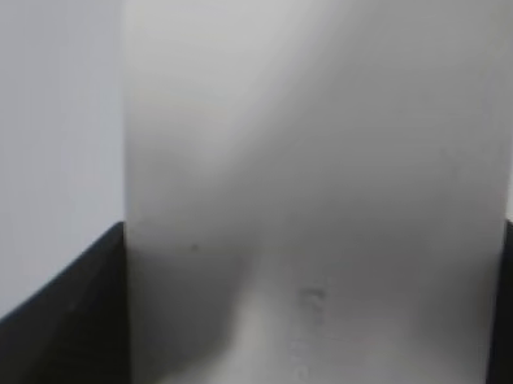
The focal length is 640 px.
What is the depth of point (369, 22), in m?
0.096
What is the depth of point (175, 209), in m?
0.100
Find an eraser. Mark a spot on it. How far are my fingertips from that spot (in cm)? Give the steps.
Where the fingertips would meet: at (307, 260), depth: about 12.1 cm
Eraser: at (317, 177), depth: about 9.9 cm
Forward = object depth - fingertip depth = 9.9 - 12.1 = -2.2 cm
Right of the fingertips: about 0.2 cm
Down from the fingertips: about -1.8 cm
Total distance = sqrt(forward^2 + right^2 + down^2) = sqrt((-2.2)^2 + 0.2^2 + (-1.8)^2) = 2.8 cm
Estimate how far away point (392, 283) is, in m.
0.101
